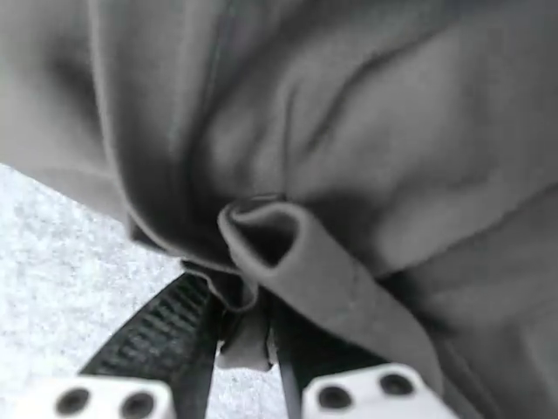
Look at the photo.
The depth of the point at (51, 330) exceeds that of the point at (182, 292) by 0.052 m.
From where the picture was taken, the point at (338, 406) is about 0.074 m away.
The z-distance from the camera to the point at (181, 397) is 0.079 m.
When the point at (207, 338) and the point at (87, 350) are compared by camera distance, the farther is the point at (87, 350).
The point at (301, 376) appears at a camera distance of 0.081 m.
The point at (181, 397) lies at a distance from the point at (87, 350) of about 0.104 m.
